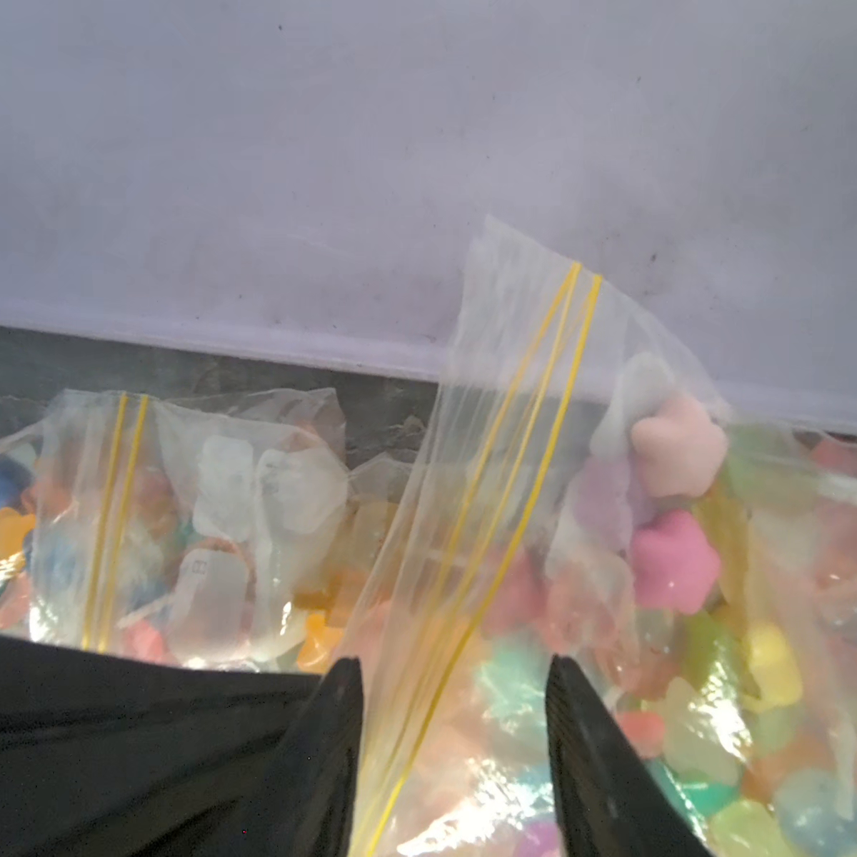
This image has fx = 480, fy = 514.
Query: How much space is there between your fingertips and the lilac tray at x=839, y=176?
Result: about 6.0 inches
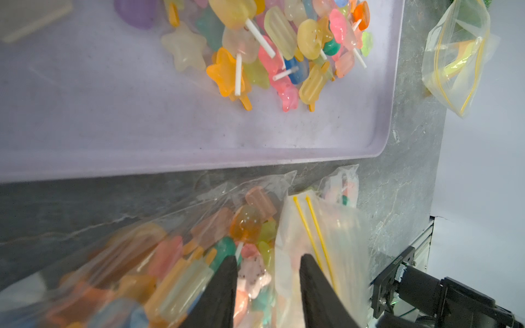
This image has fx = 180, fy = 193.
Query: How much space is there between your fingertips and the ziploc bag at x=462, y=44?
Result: about 16.4 inches
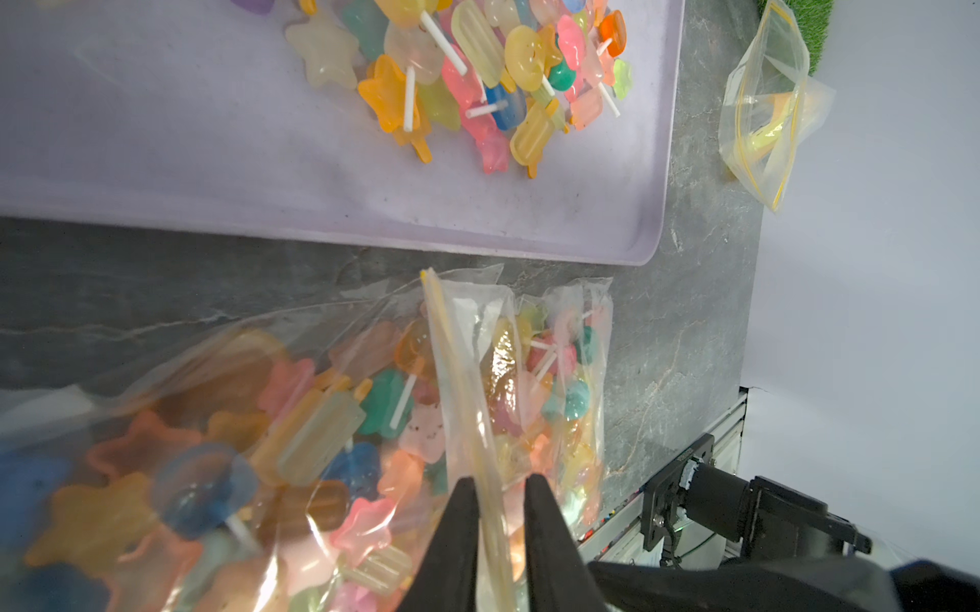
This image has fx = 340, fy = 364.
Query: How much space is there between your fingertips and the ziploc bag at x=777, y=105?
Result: about 16.4 inches
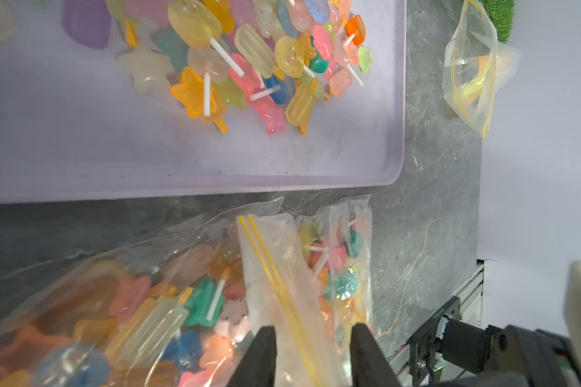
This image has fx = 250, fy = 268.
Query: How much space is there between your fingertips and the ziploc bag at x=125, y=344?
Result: about 3.1 inches
